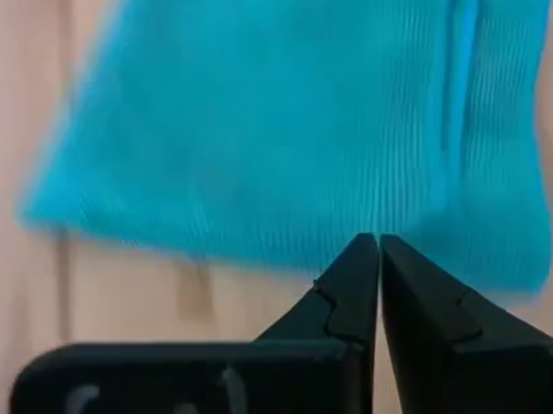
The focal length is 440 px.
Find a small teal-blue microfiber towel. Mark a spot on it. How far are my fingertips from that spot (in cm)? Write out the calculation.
Where the fingertips would meet: pixel (378, 252), depth ~ 11.0 cm
Small teal-blue microfiber towel: pixel (300, 114), depth ~ 15.5 cm
Ahead = object depth - fingertip depth = 15.5 - 11.0 = 4.5 cm
Right of the fingertips ~ -2.4 cm
Down from the fingertips ~ -4.1 cm
Total distance = sqrt(ahead**2 + right**2 + down**2) = sqrt(4.5**2 + (-2.4)**2 + (-4.1)**2) = 6.5 cm
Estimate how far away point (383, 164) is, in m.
0.148
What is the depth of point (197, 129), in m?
0.150
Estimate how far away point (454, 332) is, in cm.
6.0
